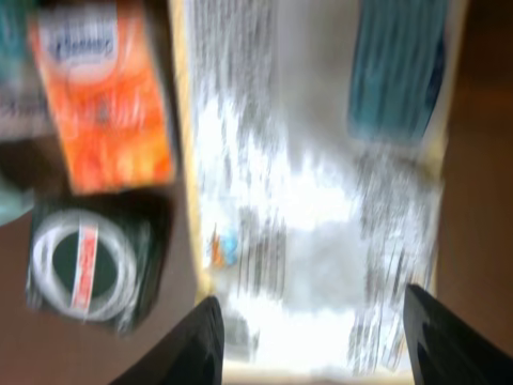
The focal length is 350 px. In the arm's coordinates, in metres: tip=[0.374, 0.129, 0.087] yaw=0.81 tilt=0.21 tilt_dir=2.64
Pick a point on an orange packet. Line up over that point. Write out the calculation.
Orange packet: pixel (95, 62)
Spot straight below the gripper: (310, 240)
Gap right in the image ~ -0.093 m
Gap up in the image ~ 0.076 m
Image right, in the arm's axes = (cos(yaw), sin(yaw)) = (cos(0.81), sin(0.81)) = (0.689, 0.724)
Image up, in the arm's axes = (-sin(yaw), cos(yaw)) = (-0.724, 0.689)
Move = gap right * image right + gap up * image up = -0.093 * (0.689, 0.724) + 0.076 * (-0.724, 0.689) = (-0.119, -0.015) m
Target = tip + move = (0.374, 0.129) + (-0.119, -0.015) = (0.255, 0.114) m
Distance to move = sqrt((-0.119)**2 + (-0.015)**2) = 0.120 m
Already lined up (within 0.02 m)? 0.120 >= 0.02, so no
